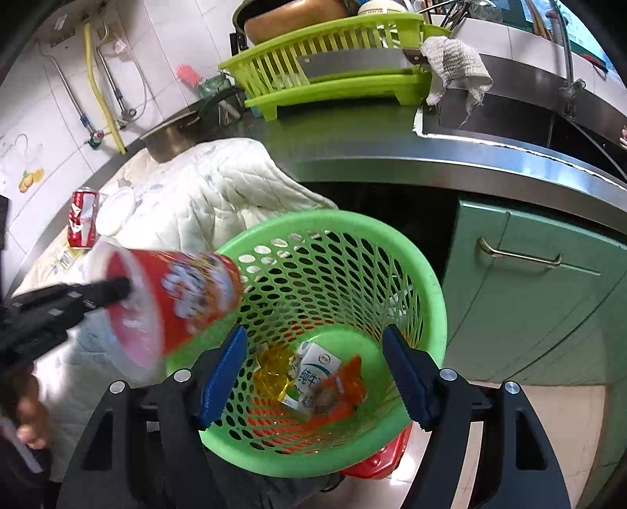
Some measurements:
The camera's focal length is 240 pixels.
Along the camera's viewing axis, the surface at (162,258) is 125mm out.
Looking through the camera, the surface at (170,395) is about 60mm away.
The vector from the surface at (221,265) to the surface at (170,395) has a length of 134mm.
